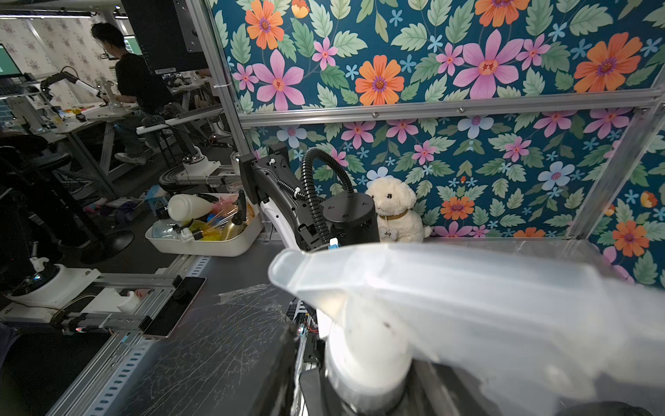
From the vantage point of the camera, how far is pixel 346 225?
0.774 ft

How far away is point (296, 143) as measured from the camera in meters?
0.69

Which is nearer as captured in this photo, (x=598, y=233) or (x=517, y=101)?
(x=517, y=101)

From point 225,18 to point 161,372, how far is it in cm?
76.2

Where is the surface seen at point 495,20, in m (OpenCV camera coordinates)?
(0.319, -0.359, 0.491)

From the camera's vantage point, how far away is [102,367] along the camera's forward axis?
54.3 centimetres

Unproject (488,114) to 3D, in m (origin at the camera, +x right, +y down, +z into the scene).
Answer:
(0.368, -0.208, 0.592)

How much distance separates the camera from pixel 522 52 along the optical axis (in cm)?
51.5

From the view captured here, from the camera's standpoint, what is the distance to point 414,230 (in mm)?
701

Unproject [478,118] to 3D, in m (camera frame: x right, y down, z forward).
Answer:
(0.347, -0.203, 0.599)

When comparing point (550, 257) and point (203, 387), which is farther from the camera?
point (550, 257)

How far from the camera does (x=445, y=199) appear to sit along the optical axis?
73.7 centimetres

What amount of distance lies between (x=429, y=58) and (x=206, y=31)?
513 mm

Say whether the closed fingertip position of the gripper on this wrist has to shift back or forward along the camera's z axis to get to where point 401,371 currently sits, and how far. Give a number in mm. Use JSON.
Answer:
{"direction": "back", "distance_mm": 25}

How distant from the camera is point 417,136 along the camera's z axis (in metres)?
0.64

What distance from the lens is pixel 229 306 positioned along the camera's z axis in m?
0.64

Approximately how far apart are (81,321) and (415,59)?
1065mm

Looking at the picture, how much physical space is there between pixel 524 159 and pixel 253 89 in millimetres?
754

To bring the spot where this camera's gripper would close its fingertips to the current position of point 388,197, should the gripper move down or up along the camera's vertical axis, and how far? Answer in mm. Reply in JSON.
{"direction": "up", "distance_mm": 66}

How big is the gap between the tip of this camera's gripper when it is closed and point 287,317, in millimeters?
563

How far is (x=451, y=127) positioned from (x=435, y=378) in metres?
0.66

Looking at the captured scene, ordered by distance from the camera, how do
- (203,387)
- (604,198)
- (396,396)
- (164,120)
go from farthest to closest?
(164,120), (604,198), (203,387), (396,396)

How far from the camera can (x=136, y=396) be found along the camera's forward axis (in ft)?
1.62

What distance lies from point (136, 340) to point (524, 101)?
1092mm

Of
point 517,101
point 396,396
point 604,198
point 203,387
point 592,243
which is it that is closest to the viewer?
point 396,396

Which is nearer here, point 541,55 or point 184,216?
point 541,55

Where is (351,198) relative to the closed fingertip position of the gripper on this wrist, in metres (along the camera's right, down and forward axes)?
(0.009, -0.055, 0.170)
